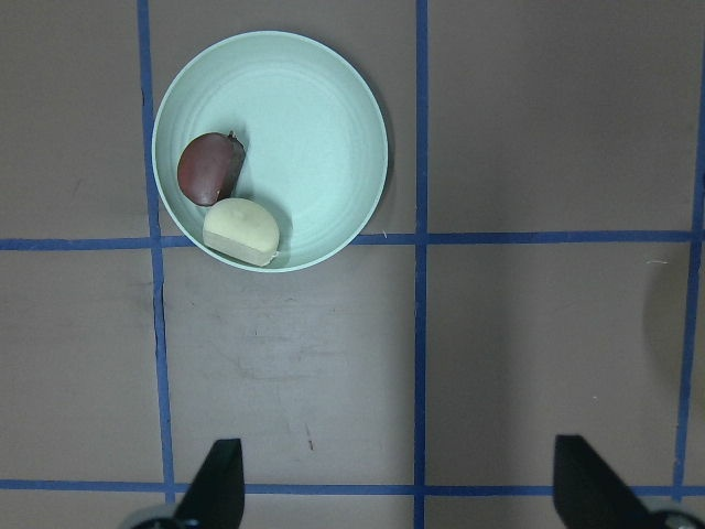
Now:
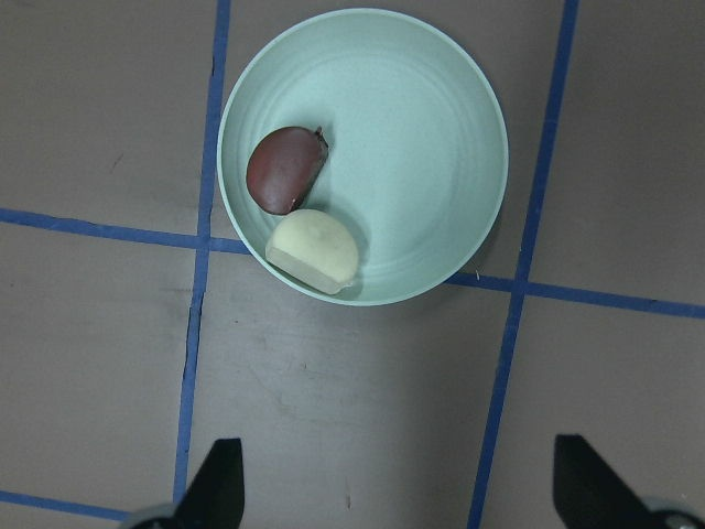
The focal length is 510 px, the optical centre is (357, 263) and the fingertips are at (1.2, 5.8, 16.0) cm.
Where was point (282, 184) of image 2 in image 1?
[206, 180]
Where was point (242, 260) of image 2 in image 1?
[190, 251]
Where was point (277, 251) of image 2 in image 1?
[209, 234]
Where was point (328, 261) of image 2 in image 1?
[252, 236]
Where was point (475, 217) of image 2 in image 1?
[370, 186]
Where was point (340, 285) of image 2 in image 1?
[268, 256]
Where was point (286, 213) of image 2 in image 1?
[214, 203]
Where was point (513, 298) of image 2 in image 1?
[418, 248]
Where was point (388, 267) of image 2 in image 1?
[309, 238]
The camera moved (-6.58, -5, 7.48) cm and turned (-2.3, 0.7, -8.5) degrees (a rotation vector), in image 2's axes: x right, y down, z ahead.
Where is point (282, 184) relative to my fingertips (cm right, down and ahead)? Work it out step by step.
In image 1: (206, 180)
Lens distortion: small
Without the rotation = (206, 180) rotated by (2.3, -0.7, 8.5) degrees = (214, 136)
Shift in x = 214 - 282 = -68 px
Pixels from centre = 214 - 357 = -143 px
Depth = (focal length × move right - pixels from centre × move ahead) / shift = (510 × (-6.58) - (-143) × 7.48) / (-68) = (-3355.8 - (-1069.64)) / (-68) = -2286.16 / (-68) = 33.6 cm
Right of the camera = (x - centre x) × depth / focal length = (282 - 357) × 33.6 / 510 = -4.9 cm
Down from the camera = (y - centre y) × depth / focal length = (184 - 263) × 33.6 / 510 = -5.2 cm
Offset = (right, down, depth) - fingertips = (-4.9, -5.2, 33.6) - (1.2, 5.8, 16.0) = (-6.1, -11.0, 17.6) cm
Between the fingers? no
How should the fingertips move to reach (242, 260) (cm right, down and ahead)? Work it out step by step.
In image 1: (190, 251)
Lens distortion: small
Without the rotation = (190, 251) rotated by (2.3, -0.7, 8.5) degrees = (188, 205)
Shift in y = 205 - 260 = -55 px
Pixels from centre = 205 - 263 = -58 px
Depth = (focal length × move down - pixels from centre × move ahead) / shift = (510 × (-5) - (-58) × 7.48) / (-55) = (-2550 - (-433.84)) / (-55) = -2116.16 / (-55) = 38.5 cm
Right of the camera = (x - centre x) × depth / focal length = (242 - 357) × 38.5 / 510 = -8.7 cm
Down from the camera = (y - centre y) × depth / focal length = (260 - 263) × 38.5 / 510 = -0.2 cm
Offset = (right, down, depth) - fingertips = (-8.7, -0.2, 38.5) - (1.2, 5.8, 16.0) = (-9.9, -6.0, 22.5) cm
Between the fingers? no
